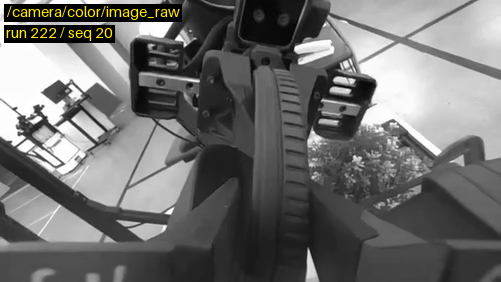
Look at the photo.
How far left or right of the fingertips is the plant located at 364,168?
Best guess: 153 mm right.
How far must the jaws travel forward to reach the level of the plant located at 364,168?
Estimated 226 mm.
